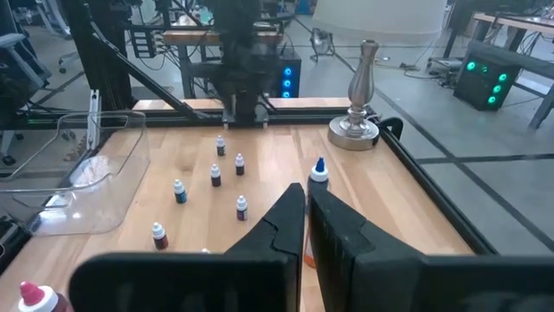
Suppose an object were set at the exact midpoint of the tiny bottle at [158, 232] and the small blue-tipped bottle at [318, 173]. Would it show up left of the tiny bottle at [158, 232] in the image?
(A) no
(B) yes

A

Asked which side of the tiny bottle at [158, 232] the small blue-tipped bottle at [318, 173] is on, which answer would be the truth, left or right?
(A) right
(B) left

A

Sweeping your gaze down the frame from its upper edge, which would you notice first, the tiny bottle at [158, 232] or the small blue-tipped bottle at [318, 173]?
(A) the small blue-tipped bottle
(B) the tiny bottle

A

